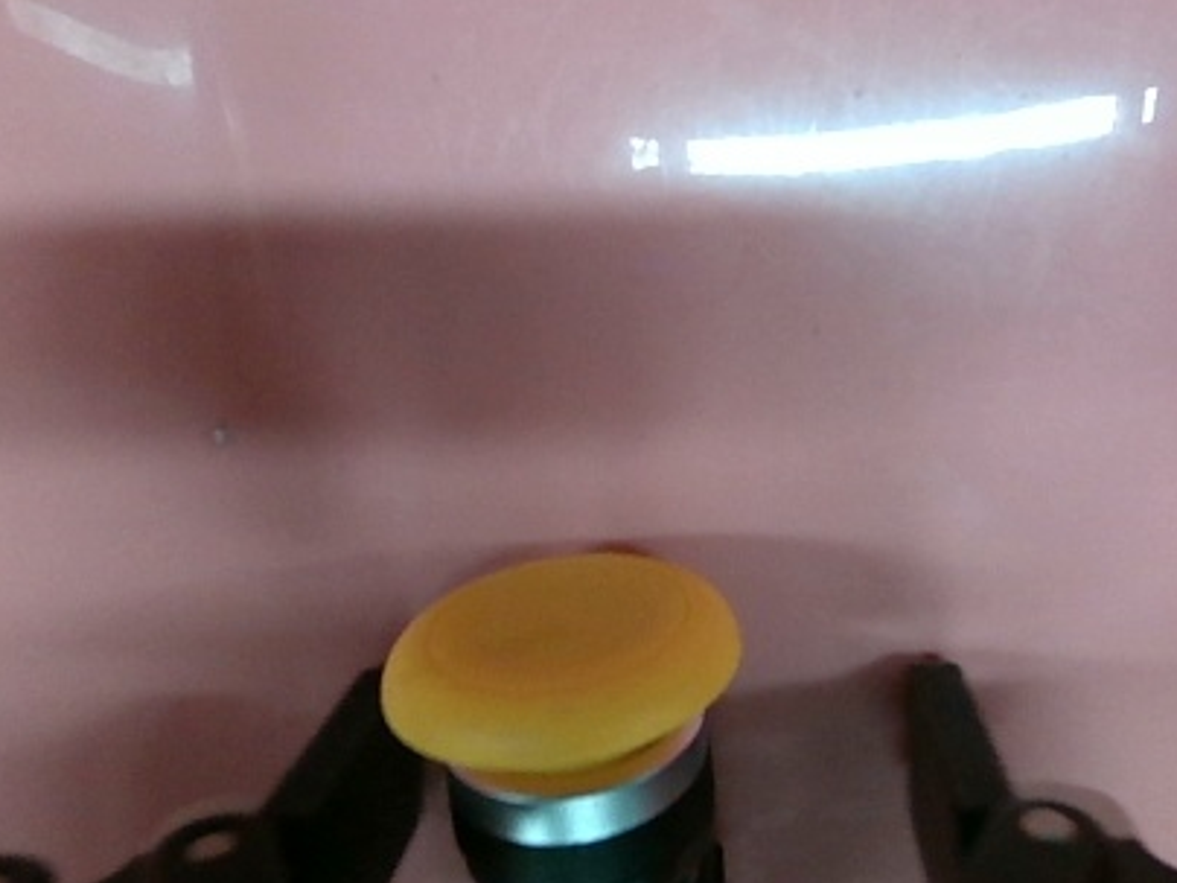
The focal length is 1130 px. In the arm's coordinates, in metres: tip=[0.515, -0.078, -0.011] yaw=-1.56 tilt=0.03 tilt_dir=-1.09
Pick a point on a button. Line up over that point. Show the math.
Button: pixel (560, 665)
Spot straight below the gripper: (660, 709)
Gap right in the image ≈ -0.010 m
Gap up in the image ≈ 0.023 m
Image right, in the arm's axes = (cos(yaw), sin(yaw)) = (cos(-1.56), sin(-1.56)) = (0.011, -1.000)
Image up, in the arm's axes = (-sin(yaw), cos(yaw)) = (1.000, 0.011)
Move = gap right × image right + gap up × image up = -0.010 × (0.011, -1.000) + 0.023 × (1.000, 0.011) = (0.023, 0.010) m
Goal = tip + move = (0.515, -0.078) + (0.023, 0.010) = (0.538, -0.068) m
Distance to move = √(0.023² + 0.010²) = 0.025 m
Lined up before the move (within 0.02 m)? 0.025 ≥ 0.02, so no
